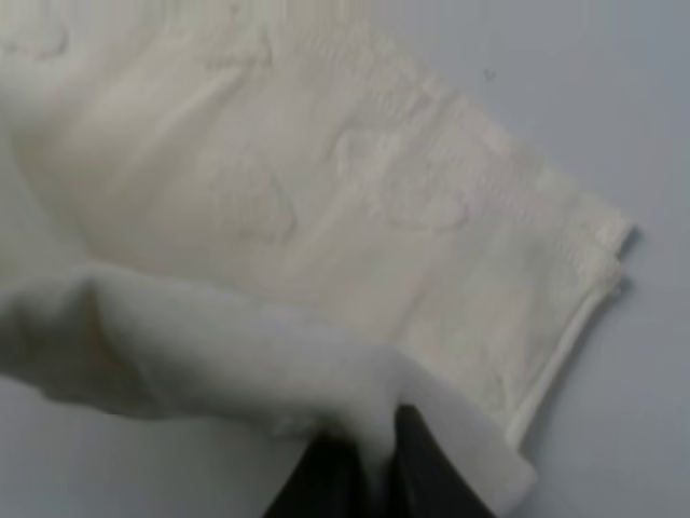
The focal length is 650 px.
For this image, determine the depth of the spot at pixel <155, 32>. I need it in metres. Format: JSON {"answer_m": 0.25}
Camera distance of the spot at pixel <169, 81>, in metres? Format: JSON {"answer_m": 0.25}
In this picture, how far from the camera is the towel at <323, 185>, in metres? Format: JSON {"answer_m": 0.25}
